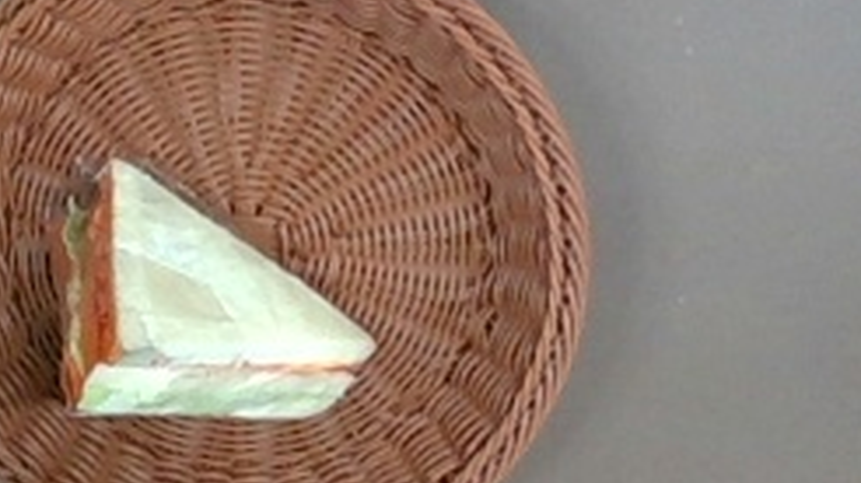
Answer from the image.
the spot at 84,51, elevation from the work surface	19 millimetres
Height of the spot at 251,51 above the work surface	17 millimetres
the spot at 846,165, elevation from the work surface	0 millimetres
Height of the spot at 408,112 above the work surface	17 millimetres
